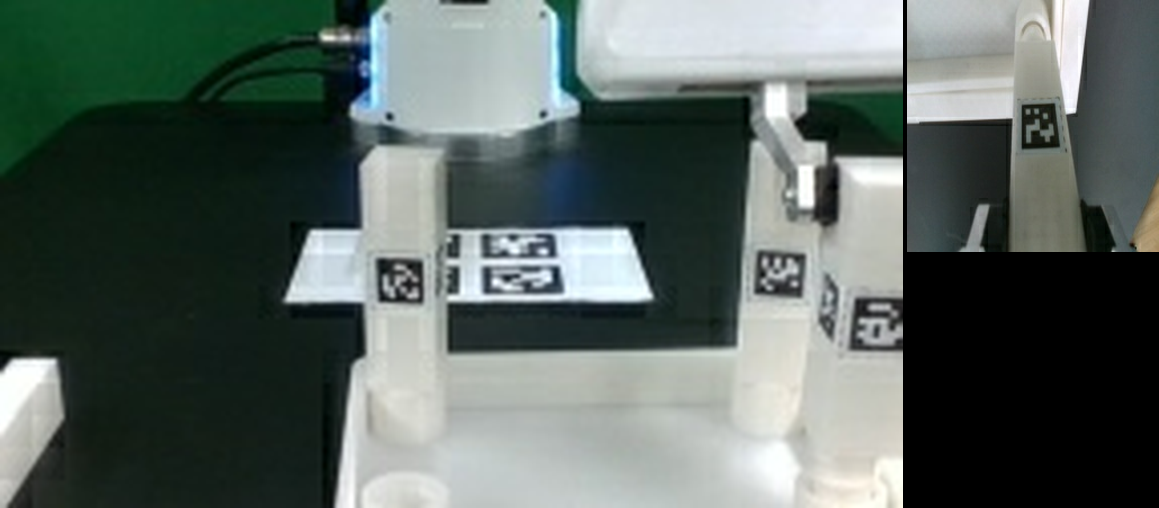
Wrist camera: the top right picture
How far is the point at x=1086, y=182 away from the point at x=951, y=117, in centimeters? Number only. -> 20.7
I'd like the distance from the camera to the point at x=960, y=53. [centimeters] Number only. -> 19.4
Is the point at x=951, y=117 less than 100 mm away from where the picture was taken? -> No.
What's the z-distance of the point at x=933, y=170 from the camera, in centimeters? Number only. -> 26.8
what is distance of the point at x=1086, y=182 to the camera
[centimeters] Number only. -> 28.9
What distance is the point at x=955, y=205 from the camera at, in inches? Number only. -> 12.0
